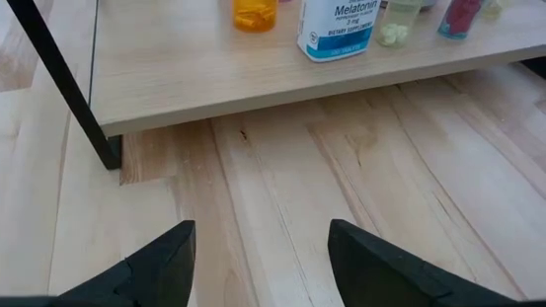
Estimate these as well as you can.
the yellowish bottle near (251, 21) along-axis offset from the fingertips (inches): 8
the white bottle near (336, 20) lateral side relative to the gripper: right
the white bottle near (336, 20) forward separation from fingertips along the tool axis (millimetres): 144
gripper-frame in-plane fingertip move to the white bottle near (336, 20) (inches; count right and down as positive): [2, -3]
